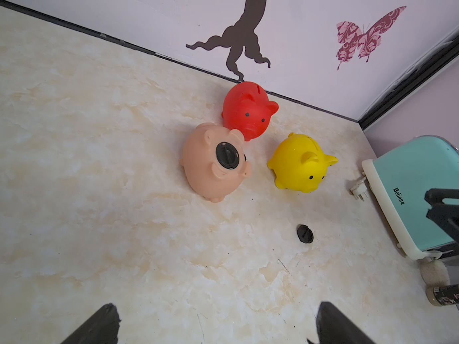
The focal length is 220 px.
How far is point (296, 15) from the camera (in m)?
0.569
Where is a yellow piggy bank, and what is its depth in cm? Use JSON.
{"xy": [300, 163], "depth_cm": 43.7}
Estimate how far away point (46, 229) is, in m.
0.292
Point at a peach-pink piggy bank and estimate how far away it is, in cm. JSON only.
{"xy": [213, 161], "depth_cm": 33.2}
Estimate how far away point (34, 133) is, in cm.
34.1
